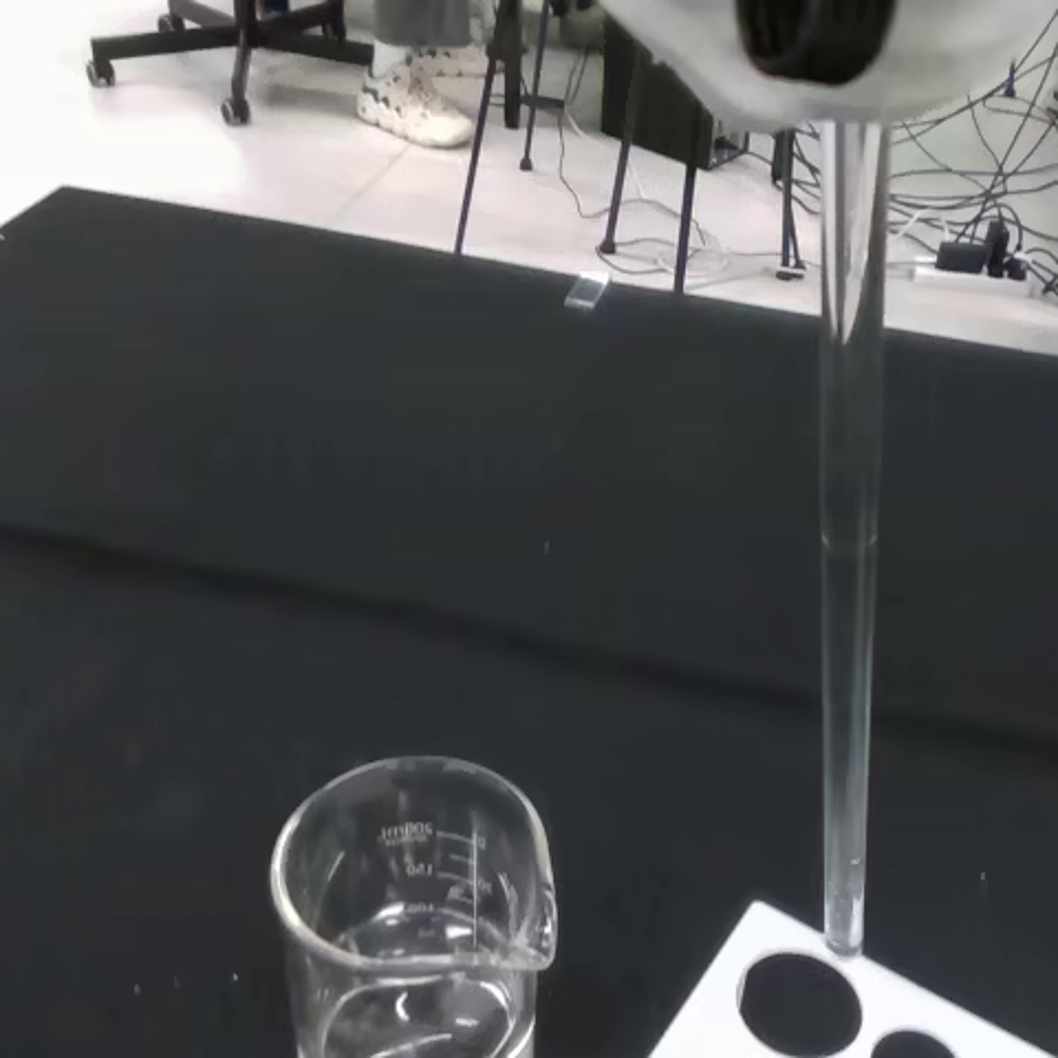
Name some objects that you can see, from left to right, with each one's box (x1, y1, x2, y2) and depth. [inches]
- glass beaker: [271, 758, 558, 1058]; 15.4 in
- white sneaker: [357, 62, 474, 148]; 115.5 in
- white sneaker: [410, 44, 487, 84]; 120.6 in
- white power strip: [913, 262, 1038, 300]; 104.1 in

